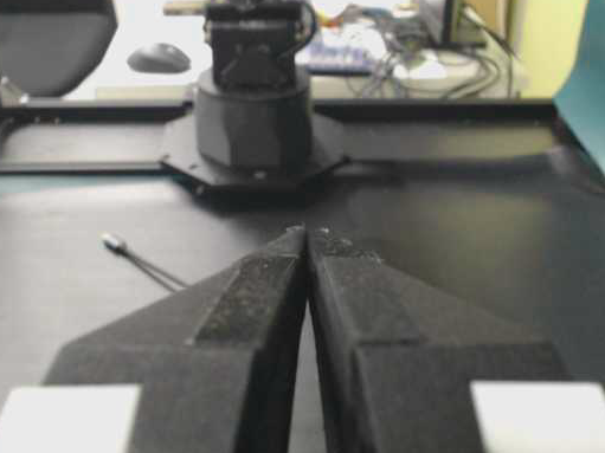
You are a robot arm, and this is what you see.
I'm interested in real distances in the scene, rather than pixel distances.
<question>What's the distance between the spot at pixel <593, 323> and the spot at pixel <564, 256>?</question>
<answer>approximately 75 mm</answer>
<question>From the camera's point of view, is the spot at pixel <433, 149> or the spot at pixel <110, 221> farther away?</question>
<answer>the spot at pixel <433, 149></answer>
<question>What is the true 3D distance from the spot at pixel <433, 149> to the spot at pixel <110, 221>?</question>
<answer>approximately 291 mm</answer>
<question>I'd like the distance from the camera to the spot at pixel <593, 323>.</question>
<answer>approximately 477 mm</answer>
